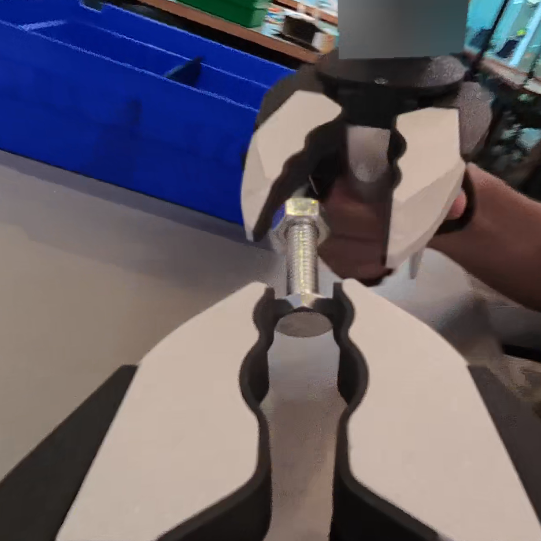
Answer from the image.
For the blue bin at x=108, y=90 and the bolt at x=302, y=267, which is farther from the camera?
the blue bin
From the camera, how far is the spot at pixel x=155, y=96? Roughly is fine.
373 millimeters
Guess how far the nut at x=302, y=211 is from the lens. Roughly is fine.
144 millimeters
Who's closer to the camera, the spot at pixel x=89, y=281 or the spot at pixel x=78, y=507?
the spot at pixel x=78, y=507
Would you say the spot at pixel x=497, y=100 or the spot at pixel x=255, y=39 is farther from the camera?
the spot at pixel x=497, y=100
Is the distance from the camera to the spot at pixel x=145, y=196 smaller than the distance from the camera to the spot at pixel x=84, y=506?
no
